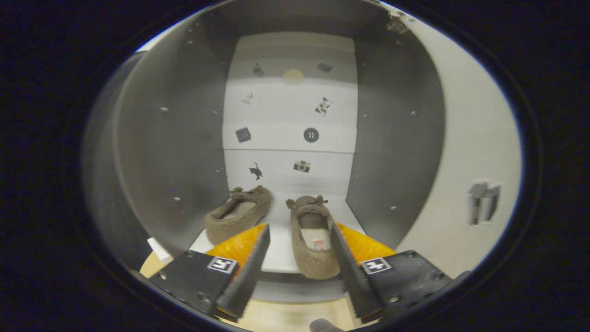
(1) Give me the range from the camera to pixel column 203, row 151. Use mm. Just the number.
Solution: 267
(2) Distance, pixel column 353, row 239 to pixel column 186, row 192, in mm? Just the number.
Solution: 269
(3) Of pixel column 239, row 72 and pixel column 353, row 239, is the latter farther from the camera? Answer yes or no.
Solution: no
(4) Between pixel column 269, row 85 and pixel column 203, row 85, which is nearer the lens?
Solution: pixel column 203, row 85
